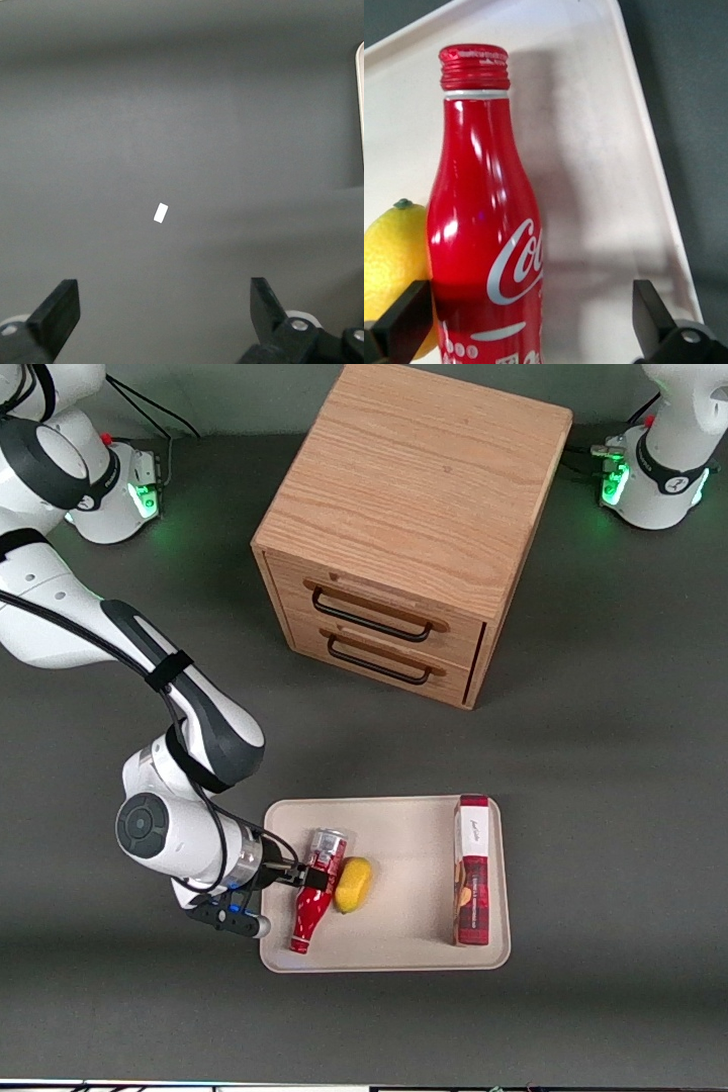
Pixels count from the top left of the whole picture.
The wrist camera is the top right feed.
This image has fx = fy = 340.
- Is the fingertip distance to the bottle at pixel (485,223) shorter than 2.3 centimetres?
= no
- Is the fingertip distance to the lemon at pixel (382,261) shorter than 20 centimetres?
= yes
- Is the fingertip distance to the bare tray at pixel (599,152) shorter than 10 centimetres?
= yes
